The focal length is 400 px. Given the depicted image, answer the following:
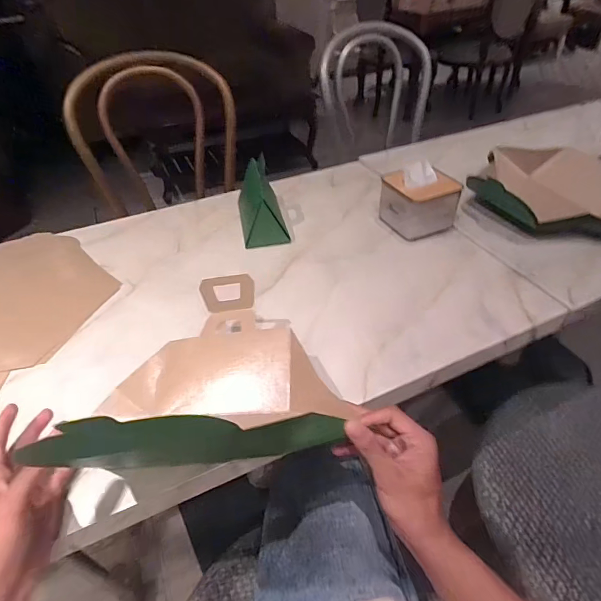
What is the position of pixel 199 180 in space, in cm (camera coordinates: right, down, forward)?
(-29.2, -34.7, 116.8)

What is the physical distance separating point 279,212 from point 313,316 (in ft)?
0.947

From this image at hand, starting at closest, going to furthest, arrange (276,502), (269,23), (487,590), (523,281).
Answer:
1. (487,590)
2. (276,502)
3. (523,281)
4. (269,23)

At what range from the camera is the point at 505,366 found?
4.866ft

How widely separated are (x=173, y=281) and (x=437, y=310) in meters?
0.420

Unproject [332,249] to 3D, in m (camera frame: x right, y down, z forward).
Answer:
(0.057, -0.092, 0.730)

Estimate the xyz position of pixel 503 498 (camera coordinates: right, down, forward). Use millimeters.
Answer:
(312, 304, 619)

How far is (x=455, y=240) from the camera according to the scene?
720 mm

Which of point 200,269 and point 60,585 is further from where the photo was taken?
point 60,585

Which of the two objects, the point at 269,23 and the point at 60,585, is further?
the point at 269,23

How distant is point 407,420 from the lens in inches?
15.33

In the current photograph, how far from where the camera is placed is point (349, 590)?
0.458 meters

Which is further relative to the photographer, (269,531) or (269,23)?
(269,23)

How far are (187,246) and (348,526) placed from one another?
515 millimetres

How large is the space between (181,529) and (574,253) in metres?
1.074

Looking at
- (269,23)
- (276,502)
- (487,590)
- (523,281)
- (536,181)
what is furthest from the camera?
(269,23)

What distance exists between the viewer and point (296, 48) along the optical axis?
233.3cm

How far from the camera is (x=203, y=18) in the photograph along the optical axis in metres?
2.327

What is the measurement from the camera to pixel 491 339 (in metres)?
0.552

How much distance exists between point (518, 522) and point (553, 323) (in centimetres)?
29.8

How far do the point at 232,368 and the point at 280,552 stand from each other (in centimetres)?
24.8

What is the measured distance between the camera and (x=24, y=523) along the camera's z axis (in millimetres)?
332

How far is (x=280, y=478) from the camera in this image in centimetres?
57.1
